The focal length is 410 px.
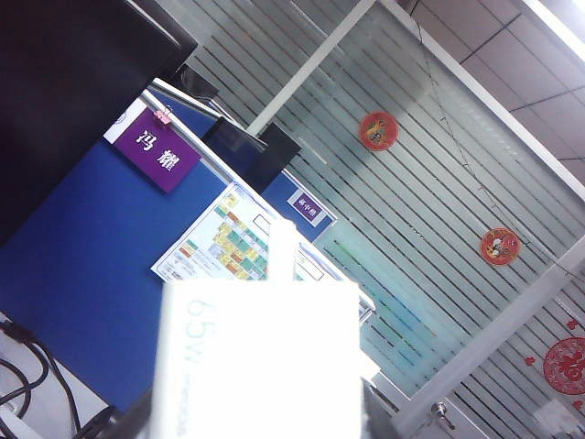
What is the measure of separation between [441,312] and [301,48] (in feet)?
4.479

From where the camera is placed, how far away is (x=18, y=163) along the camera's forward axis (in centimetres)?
40.1

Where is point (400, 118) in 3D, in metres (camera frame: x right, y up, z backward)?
(0.478, 0.446, -1.837)

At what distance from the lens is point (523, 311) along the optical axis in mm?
1845

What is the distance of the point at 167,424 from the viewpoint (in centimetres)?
8.3

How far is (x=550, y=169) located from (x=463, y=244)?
0.486 meters

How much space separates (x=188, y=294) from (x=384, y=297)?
189.7cm

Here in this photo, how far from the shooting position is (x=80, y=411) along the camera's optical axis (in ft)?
2.232

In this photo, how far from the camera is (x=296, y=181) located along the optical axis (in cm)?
183.4

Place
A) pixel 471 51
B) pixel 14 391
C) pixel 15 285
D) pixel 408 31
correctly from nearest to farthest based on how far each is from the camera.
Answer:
pixel 14 391 < pixel 15 285 < pixel 408 31 < pixel 471 51

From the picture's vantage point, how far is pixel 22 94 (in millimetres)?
362

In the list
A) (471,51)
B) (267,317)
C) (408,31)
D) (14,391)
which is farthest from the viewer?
(471,51)

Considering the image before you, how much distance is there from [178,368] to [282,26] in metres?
2.051

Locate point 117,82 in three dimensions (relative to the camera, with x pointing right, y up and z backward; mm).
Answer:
(-178, 139, -430)

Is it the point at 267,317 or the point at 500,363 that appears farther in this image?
the point at 500,363

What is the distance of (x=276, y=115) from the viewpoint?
187.9cm

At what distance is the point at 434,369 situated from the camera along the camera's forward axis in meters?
1.903

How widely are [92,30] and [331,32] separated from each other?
169.2 cm

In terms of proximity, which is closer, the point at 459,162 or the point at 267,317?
the point at 267,317

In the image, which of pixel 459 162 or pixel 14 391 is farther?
pixel 459 162

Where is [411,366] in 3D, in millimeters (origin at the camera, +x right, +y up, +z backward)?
(549, -676, -1912)

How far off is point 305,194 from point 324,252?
28.8 cm

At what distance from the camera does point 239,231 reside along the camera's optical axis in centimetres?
68.4
